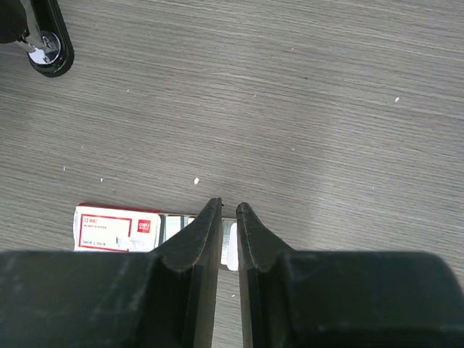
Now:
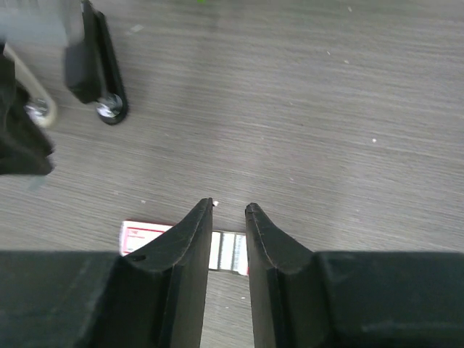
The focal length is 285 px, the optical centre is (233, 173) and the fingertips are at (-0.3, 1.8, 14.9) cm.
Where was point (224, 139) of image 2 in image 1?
[205, 96]
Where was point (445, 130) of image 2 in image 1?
out of view
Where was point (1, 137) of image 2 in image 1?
out of view
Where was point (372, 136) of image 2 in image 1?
[393, 94]
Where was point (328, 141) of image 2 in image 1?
[340, 100]
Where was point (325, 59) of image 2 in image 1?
out of view
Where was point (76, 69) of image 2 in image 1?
out of view
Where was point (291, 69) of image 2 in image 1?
[293, 1]
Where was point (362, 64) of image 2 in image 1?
out of view
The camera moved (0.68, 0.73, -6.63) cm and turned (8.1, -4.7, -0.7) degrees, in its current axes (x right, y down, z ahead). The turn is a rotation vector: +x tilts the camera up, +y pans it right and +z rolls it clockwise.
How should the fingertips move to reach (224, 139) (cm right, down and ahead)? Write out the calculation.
Match in image 1: (205, 96)
Lens distortion: small
Corrected for the turn = (205, 96) rotated by (-8.1, 4.7, 0.7) degrees = (230, 138)
Parallax in x = 230 - 224 = 6 px, too small to triangulate
Estimated depth ≈ 30.8 cm
Right of the camera = (x - centre x) · depth / focal length = (224 - 233) · 30.8 / 285 = -1.0 cm
Down from the camera = (y - centre y) · depth / focal length = (139 - 173) · 30.8 / 285 = -3.7 cm
Offset = (right, down, depth) - fingertips = (-1.0, -3.7, 30.8) - (-0.3, 1.8, 14.9) = (-0.7, -5.5, 15.9) cm
Between the fingers? no
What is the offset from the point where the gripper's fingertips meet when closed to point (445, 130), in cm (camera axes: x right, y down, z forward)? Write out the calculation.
Match in image 1: out of view, so can't triangulate
Estimated depth ≈ 27.7 cm
Right of the camera ≈ 21.0 cm
Down from the camera ≈ -4.2 cm
Offset = (right, down, depth) - fingertips = (21.0, -4.2, 27.7) - (-0.3, 1.8, 14.9) = (21.3, -6.0, 12.8) cm
Between the fingers? no
